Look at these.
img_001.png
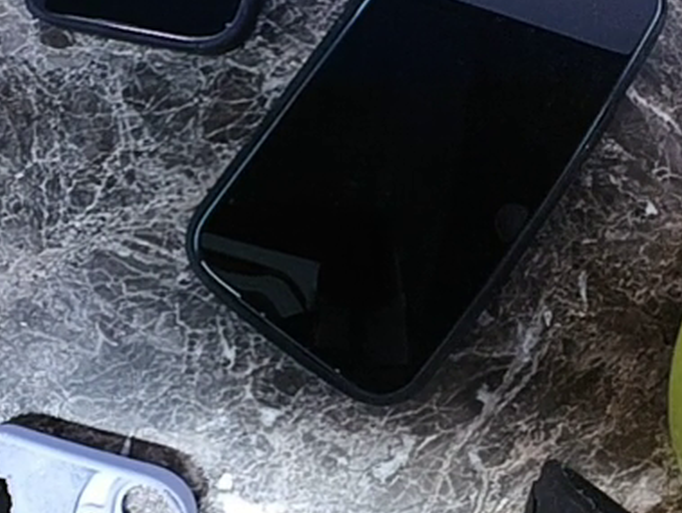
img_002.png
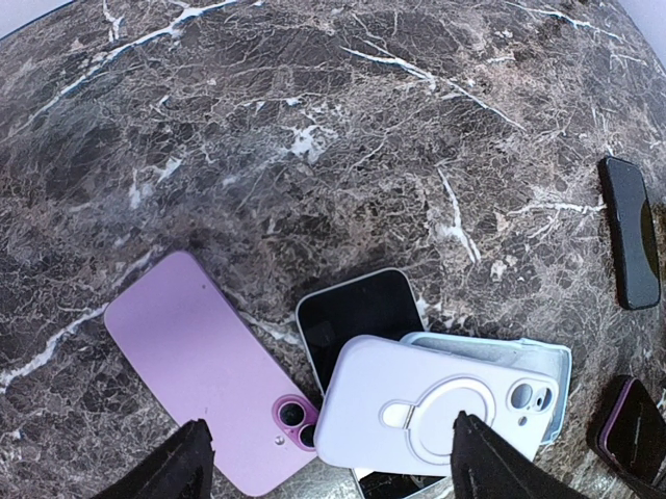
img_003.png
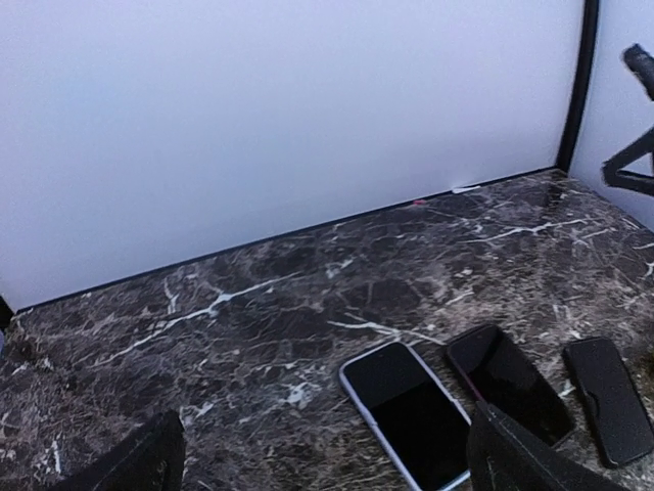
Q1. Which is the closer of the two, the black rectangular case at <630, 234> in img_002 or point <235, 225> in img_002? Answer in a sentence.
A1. That would be point <235, 225> in img_002.

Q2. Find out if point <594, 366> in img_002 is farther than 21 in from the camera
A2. No

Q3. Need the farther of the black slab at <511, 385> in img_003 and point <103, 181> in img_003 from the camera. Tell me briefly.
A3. Point <103, 181> in img_003, I'd say.

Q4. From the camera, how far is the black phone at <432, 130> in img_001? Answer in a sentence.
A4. That's 6.2 in.

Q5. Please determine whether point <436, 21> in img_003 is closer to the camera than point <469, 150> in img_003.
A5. Yes

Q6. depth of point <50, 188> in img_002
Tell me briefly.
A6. 7.7 in from the camera.

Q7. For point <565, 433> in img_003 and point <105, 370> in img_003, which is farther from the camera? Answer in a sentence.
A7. Point <105, 370> in img_003 is the farther one.

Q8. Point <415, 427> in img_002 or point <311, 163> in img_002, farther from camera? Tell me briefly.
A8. Point <311, 163> in img_002, by depth.

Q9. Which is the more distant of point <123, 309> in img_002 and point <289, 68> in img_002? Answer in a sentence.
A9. Point <289, 68> in img_002 sits farther back.

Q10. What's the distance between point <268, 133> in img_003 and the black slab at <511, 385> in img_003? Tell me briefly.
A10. Just about 16.1 in.

